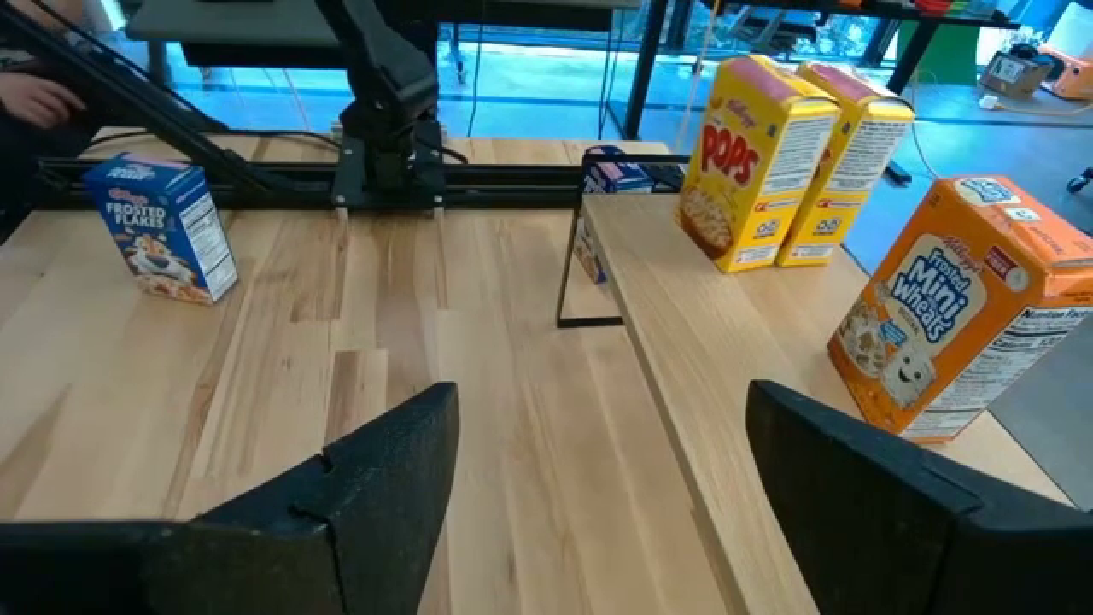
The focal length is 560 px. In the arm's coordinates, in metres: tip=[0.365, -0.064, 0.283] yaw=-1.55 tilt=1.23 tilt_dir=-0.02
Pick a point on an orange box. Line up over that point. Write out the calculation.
Orange box: at (977, 296)
Spot straight below the gripper: below the picture
Offset right in the picture ≈ 0.181 m
Offset up in the picture ≈ 0.117 m
Picture right, in the arm's axes = (cos(yaw), sin(yaw)) = (cos(-1.55), sin(-1.55)) = (0.021, -1.000)
Picture up, in the arm's axes = (-sin(yaw), cos(yaw)) = (1.000, 0.021)
Move = offset right × picture right + offset up × picture up = 0.181 × (0.021, -1.000) + 0.117 × (1.000, 0.021) = (0.121, -0.179) m
Goal = tip + move = (0.365, -0.064) + (0.121, -0.179) = (0.486, -0.243) m
Length of the move = √(0.121² + (-0.179)²) = 0.216 m
Lined up before moving (within 0.02 m)? 0.216 ≥ 0.02, so no
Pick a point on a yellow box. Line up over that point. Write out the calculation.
Yellow box: at (772, 113)
Spot straight below the gripper: below the picture
Offset right in the picture ≈ 0.115 m
Offset up in the picture ≈ 0.244 m
Picture right, in the arm's axes = (cos(yaw), sin(yaw)) = (cos(-1.55), sin(-1.55)) = (0.021, -1.000)
Picture up, in the arm's axes = (-sin(yaw), cos(yaw)) = (1.000, 0.021)
Move = offset right × picture right + offset up × picture up = 0.115 × (0.021, -1.000) + 0.244 × (1.000, 0.021) = (0.246, -0.110) m
Goal = tip + move = (0.365, -0.064) + (0.246, -0.110) = (0.611, -0.174) m
Length of the move = √(0.246² + (-0.110)²) = 0.269 m
Lined up before moving (within 0.02 m)? 0.269 ≥ 0.02, so no
